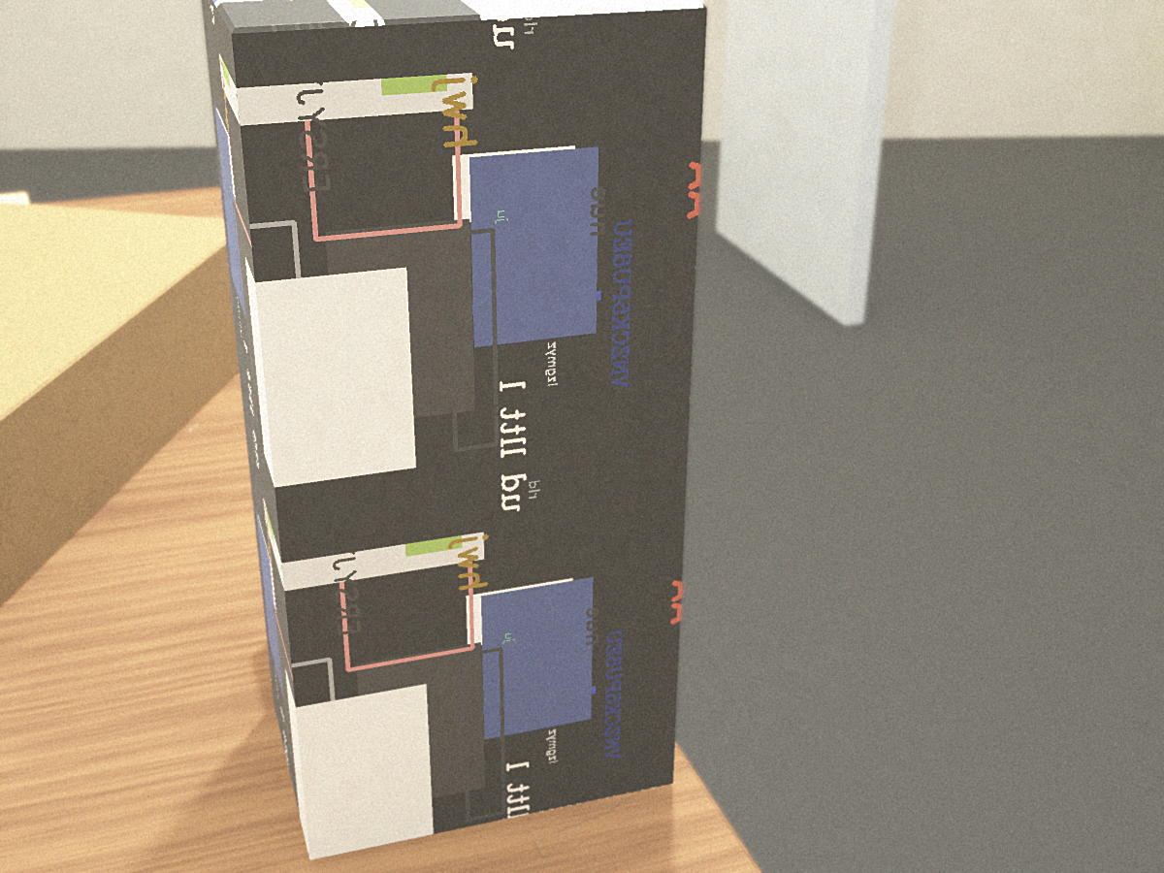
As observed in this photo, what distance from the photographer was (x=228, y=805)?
33.9 centimetres

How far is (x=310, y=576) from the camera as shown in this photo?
0.959ft

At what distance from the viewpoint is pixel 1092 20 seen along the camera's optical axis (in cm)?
325.9

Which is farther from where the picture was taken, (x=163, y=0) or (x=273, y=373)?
(x=163, y=0)

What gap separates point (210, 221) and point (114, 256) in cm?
4.5

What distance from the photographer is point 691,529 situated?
177.8 cm

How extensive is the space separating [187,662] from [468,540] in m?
0.125

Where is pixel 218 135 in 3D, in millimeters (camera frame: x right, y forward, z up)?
(-72, 298, 60)

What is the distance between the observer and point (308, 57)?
0.250m

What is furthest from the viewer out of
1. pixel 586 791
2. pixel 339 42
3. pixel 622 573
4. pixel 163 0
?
pixel 163 0

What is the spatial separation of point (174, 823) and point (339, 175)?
0.158 m

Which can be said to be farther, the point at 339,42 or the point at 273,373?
the point at 273,373

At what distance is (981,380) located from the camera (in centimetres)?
216.8

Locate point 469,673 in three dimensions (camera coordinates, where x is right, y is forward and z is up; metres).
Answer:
(-0.023, 0.314, -0.050)

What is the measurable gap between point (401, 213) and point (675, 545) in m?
0.096

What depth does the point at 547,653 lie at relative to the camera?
31.8 centimetres

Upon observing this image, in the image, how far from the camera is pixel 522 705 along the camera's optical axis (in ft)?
1.057

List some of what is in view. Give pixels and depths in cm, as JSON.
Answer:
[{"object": "box", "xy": [464, 392], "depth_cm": 28.5}]
